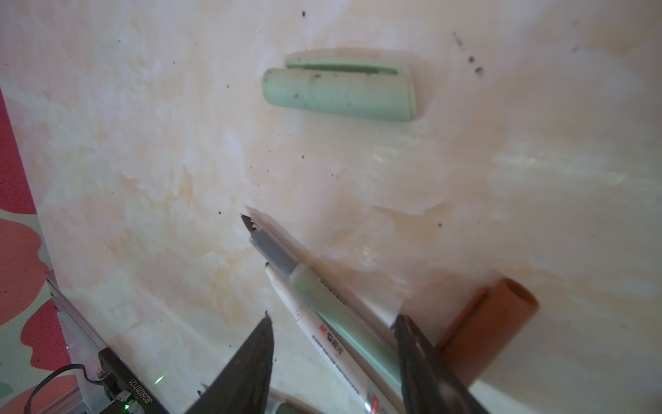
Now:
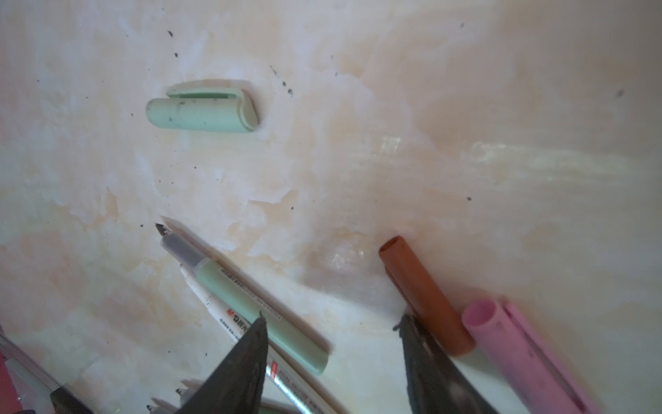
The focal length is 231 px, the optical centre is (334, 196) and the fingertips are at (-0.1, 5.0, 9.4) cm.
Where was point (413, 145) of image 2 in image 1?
out of view
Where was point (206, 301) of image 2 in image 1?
[295, 311]
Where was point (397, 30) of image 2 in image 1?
out of view
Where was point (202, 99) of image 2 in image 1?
[347, 73]
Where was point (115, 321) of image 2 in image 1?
[172, 302]
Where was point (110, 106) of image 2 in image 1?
[202, 74]
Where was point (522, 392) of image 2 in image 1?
out of view
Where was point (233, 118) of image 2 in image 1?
[396, 100]
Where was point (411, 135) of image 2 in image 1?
out of view
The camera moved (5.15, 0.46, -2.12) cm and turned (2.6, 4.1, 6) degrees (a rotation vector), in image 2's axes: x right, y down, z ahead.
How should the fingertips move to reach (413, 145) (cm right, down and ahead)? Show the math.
In image 1: out of view, so can't triangulate
Depth by eye ≈ 8.0 cm
Right of the camera = (x - centre x) · depth / focal length = (413 - 334) · 8.0 / 231 = 2.7 cm
Down from the camera = (y - centre y) · depth / focal length = (145 - 196) · 8.0 / 231 = -1.8 cm
Offset = (right, down, depth) - fingertips = (2.7, -1.8, 8.0) - (-0.1, 5.0, 9.4) = (2.8, -6.8, -1.4) cm
Is that point where the fingertips would close? no
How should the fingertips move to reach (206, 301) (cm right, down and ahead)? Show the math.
In image 1: (295, 311)
Lens distortion: small
Without the rotation = (295, 311) rotated by (-2.6, -4.1, -6) degrees = (290, 331)
Shift in x = 290 - 206 = 84 px
Pixels from centre = 290 - 334 = -44 px
Depth = (focal length · move right - pixels from centre · move ahead) / shift = (231 · 5.15 - (-44) · (-2.12)) / 84 = (1189.65 - 93.28) / 84 = 1096.37 / 84 = 13.1 cm
Right of the camera ≈ -7.3 cm
Down from the camera ≈ 5.5 cm
Offset = (right, down, depth) - fingertips = (-7.3, 5.5, 13.1) - (-0.1, 5.0, 9.4) = (-7.2, 0.5, 3.7) cm
Is that point where the fingertips would close? no
